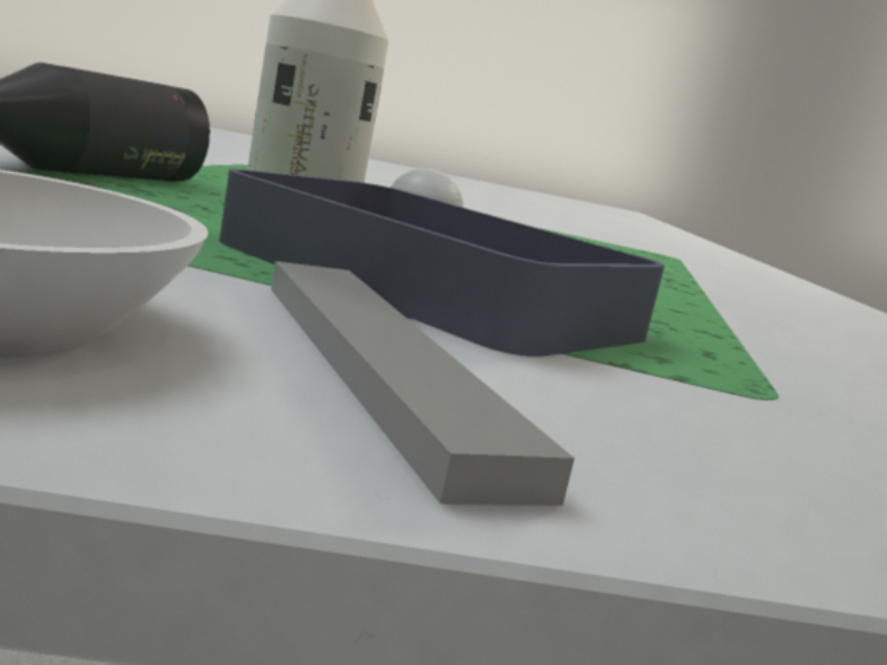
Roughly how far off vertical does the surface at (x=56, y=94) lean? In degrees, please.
28
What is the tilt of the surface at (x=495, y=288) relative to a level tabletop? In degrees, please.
90
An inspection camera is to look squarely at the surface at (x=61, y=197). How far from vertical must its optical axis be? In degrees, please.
64
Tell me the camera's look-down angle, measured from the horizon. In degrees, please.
13
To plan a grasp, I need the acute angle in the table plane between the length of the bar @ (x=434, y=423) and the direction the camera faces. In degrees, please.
24
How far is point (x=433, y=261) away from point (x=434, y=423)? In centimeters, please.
13.3
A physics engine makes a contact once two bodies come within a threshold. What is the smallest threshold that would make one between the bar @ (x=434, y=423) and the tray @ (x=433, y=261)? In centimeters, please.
0.7
